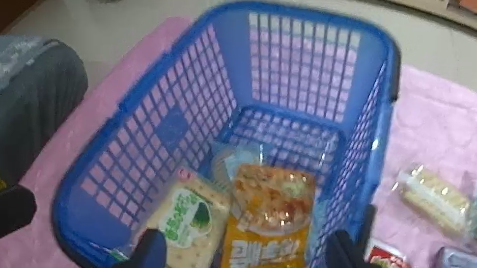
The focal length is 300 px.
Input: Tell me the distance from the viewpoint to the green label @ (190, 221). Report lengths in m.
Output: About 0.210 m
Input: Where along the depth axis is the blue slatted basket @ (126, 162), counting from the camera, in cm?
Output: About 20.9 cm
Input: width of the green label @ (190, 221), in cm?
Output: About 3.3 cm
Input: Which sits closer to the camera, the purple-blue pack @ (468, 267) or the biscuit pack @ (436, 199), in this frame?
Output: The purple-blue pack
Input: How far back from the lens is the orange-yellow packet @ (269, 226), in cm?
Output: About 21.5 cm
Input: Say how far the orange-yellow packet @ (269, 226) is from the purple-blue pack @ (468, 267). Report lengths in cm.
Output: About 18.9 cm
